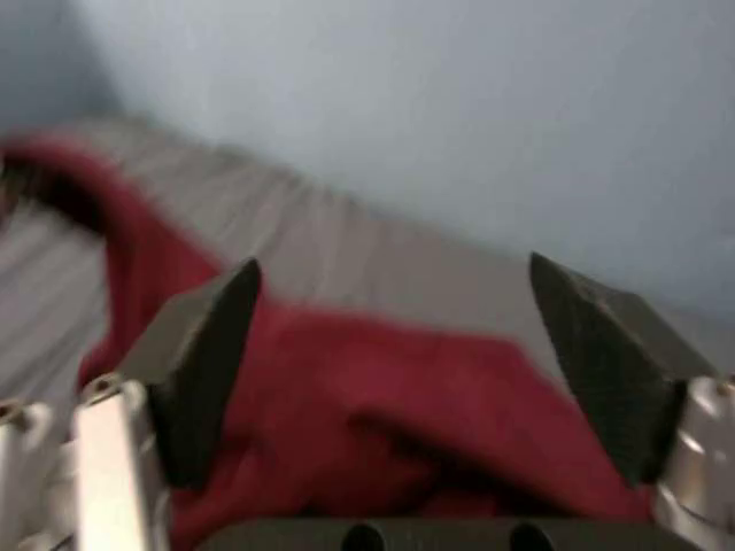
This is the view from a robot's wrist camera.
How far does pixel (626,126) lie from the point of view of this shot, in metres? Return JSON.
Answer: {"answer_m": 0.417}
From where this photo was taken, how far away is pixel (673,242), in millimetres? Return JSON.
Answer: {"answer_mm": 431}
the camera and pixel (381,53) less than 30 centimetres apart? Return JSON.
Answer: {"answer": false}
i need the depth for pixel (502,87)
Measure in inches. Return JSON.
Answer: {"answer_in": 18.9}
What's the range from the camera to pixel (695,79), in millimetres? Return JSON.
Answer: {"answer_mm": 371}
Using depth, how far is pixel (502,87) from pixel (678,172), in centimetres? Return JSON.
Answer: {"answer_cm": 20.9}
